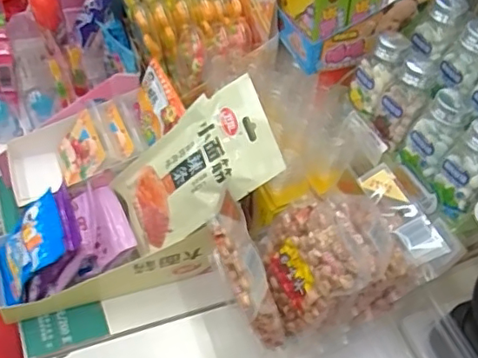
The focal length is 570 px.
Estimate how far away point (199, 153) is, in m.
0.507
